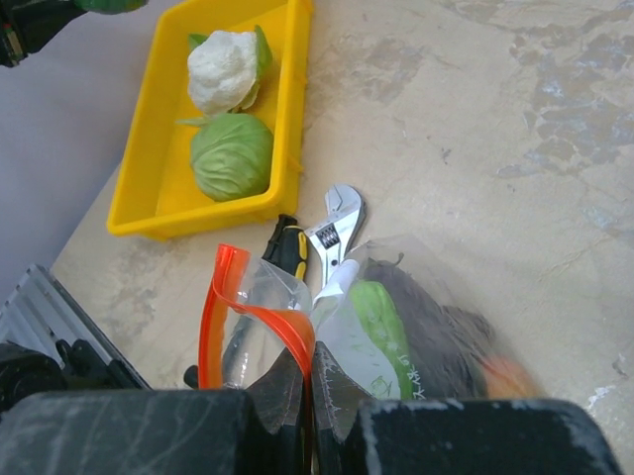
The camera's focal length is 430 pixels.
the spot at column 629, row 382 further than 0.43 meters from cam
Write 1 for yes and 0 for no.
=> 0
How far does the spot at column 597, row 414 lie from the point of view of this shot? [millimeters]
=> About 292 millimeters
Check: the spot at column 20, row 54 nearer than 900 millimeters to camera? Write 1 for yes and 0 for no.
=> 1
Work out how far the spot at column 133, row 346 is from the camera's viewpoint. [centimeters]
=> About 51.3 centimeters
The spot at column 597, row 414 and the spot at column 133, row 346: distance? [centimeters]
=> About 47.0 centimeters
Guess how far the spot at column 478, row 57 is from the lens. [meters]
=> About 0.442 meters
